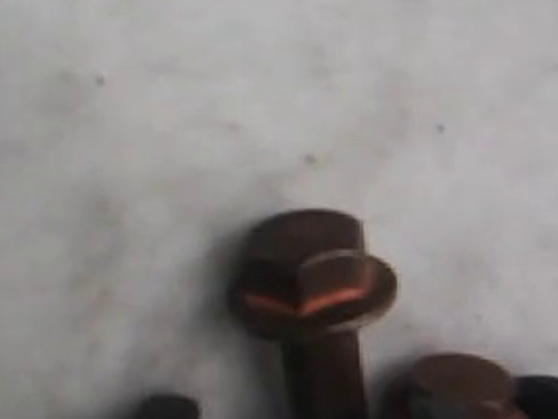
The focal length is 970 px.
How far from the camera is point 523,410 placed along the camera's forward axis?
0.137 meters

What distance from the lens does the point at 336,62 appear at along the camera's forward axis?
0.395 ft

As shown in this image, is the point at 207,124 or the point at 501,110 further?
the point at 501,110

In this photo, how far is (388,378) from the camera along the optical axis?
5.28 inches

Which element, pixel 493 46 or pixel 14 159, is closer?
pixel 14 159

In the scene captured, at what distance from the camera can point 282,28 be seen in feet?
0.380

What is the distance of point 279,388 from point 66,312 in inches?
1.21

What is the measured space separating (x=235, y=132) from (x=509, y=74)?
1.67 inches

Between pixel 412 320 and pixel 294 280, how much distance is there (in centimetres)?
3.2

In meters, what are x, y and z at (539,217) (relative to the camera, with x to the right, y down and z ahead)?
(0.038, 0.001, 0.142)

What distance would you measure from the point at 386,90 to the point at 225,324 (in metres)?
0.036

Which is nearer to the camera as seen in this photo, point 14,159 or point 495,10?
point 14,159

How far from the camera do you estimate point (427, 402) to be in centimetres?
11.5

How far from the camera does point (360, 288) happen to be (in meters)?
0.111

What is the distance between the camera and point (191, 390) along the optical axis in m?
0.120

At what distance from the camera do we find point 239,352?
4.81 inches

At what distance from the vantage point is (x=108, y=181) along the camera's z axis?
0.110m

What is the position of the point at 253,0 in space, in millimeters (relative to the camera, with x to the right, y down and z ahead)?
(-3, -24, 113)

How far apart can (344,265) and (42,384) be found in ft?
0.120

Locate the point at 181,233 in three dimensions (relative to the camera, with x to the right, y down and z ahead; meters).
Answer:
(-0.011, 0.003, 0.115)

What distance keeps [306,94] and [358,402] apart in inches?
1.51
